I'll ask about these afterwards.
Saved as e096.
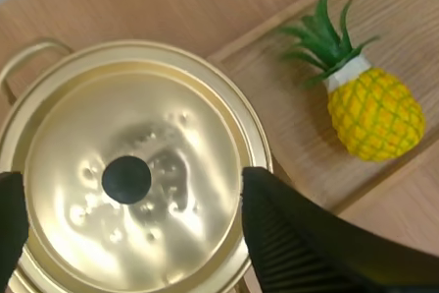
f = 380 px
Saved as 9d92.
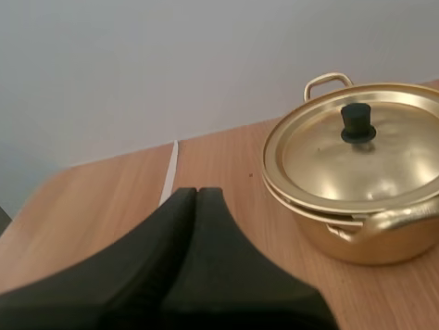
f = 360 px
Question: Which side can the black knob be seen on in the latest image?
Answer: right

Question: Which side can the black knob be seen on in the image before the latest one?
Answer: left

